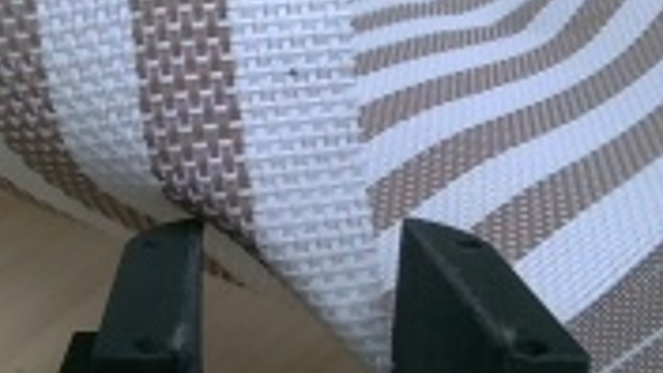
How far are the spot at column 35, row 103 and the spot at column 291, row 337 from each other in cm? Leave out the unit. 8.8
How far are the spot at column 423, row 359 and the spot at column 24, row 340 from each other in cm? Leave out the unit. 11.2
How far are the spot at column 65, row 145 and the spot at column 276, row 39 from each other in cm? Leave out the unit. 4.3
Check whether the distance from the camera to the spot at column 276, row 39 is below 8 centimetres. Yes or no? No.
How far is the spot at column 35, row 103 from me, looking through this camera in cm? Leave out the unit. 12.9
